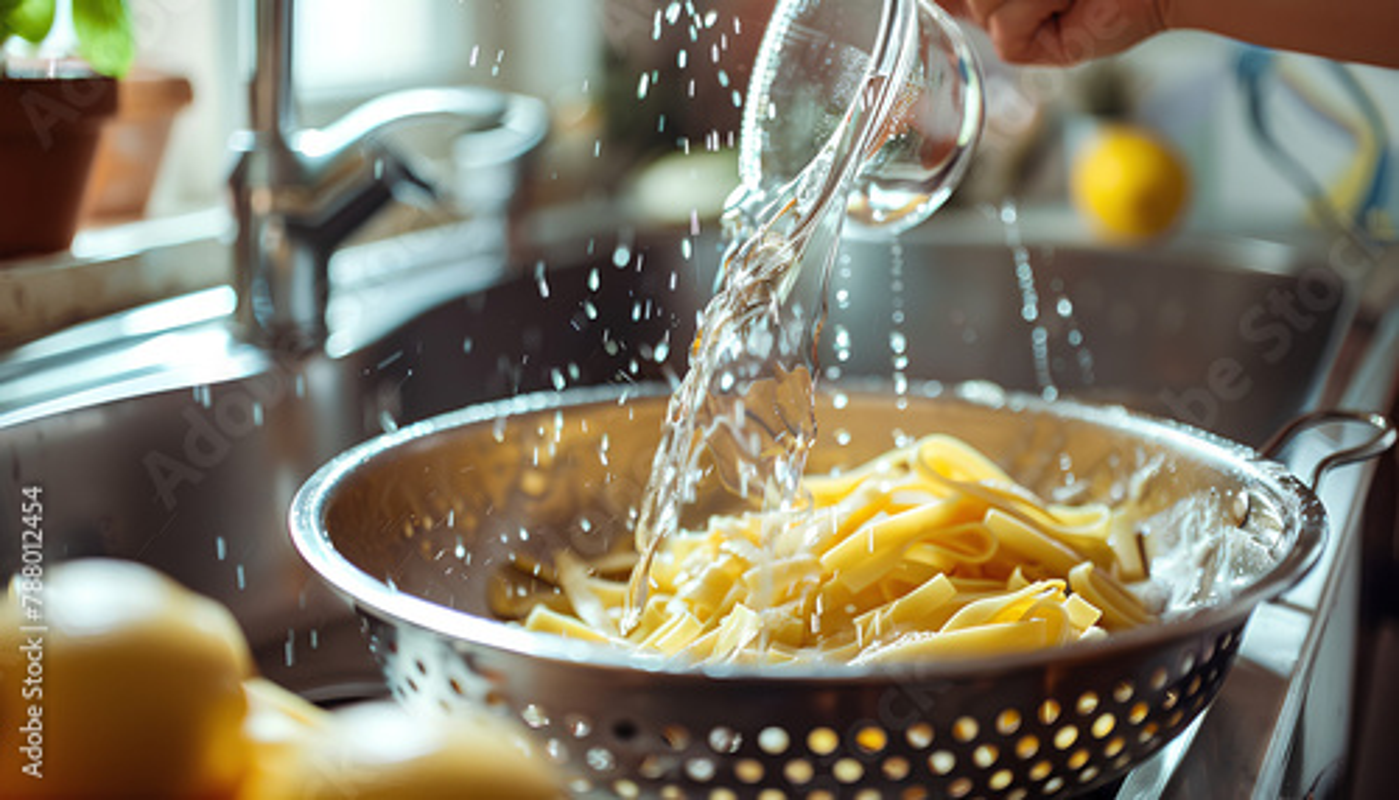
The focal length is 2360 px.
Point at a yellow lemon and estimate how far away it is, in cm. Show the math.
Position in the image: (1128, 183)
Opposite edges: (1078, 152), (1179, 213)
Apparent span = √((1179 − 1078)² + (213 − 152)²) = 118 px
Physical span ≈ 6.7 cm
Depth = focal length × physical span ÷ apparent span = 2360 × 6.7 ÷ 118 = 134.0 cm
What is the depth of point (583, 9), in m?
1.38
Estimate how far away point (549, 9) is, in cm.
137.9
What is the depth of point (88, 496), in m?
0.74
